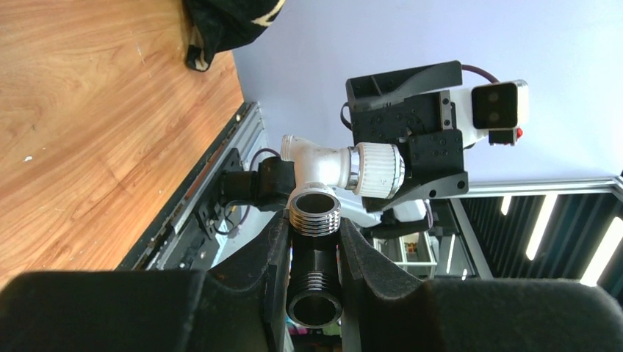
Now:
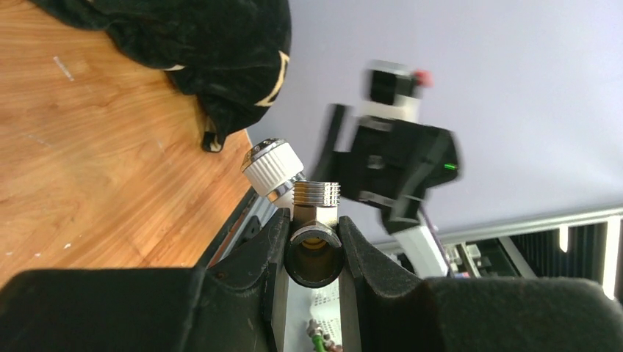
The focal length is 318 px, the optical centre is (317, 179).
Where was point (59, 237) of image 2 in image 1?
[17, 146]
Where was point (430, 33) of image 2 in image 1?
out of view
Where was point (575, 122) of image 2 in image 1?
[566, 96]
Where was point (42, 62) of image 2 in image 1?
out of view
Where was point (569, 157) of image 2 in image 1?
[551, 130]
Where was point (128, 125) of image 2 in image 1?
[101, 18]
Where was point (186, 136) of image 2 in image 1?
[169, 47]
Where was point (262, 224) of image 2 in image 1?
[241, 158]
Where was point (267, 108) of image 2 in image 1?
[264, 28]
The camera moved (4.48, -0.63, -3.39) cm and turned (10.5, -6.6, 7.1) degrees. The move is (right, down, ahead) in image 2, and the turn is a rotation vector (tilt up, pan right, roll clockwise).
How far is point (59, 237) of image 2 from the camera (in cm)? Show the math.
In image 1: (17, 146)
Lens distortion: small
Corrected for the turn = (17, 146) rotated by (-10.5, 6.6, -7.1) degrees = (80, 237)
Shift in x = 80 - 59 = 21 px
Pixels from centre = 80 - 317 = -237 px
Depth = (focal length * move right - pixels from centre * move ahead) / shift = (318 * 4.48 - (-237) * (-3.39)) / 21 = (1424.64 - 803.43) / 21 = 621.21 / 21 = 29.6 cm
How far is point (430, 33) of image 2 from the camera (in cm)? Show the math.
In image 1: out of view, so can't triangulate
Depth by eye ≈ 66.9 cm
